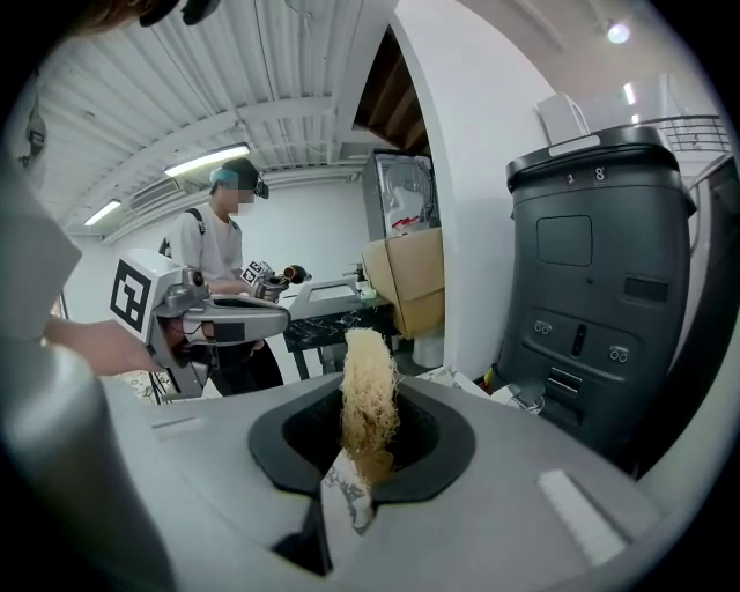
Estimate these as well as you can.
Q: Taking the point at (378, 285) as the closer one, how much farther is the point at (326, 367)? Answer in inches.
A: About 8.8in.
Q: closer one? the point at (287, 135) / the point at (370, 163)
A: The point at (370, 163).
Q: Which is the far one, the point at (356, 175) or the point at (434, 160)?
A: The point at (356, 175).
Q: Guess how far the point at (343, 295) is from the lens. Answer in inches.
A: About 43.5in.
